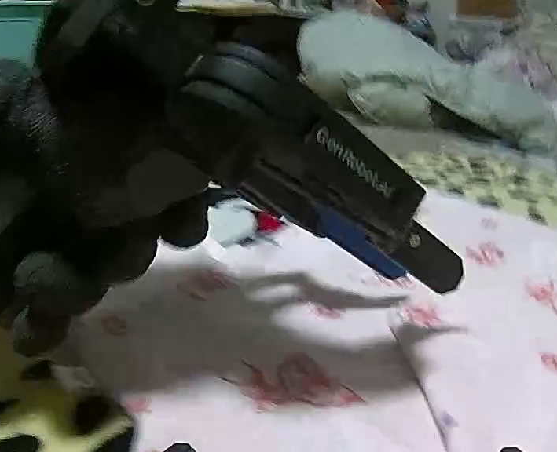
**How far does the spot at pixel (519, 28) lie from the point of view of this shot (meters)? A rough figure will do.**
1.53 meters

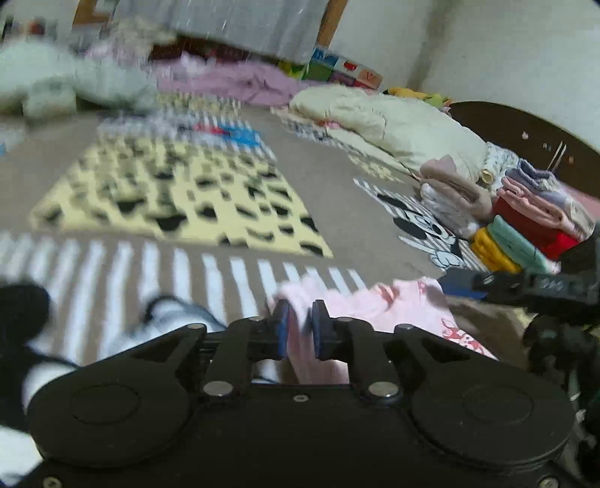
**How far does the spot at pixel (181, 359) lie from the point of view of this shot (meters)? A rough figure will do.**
0.07 meters

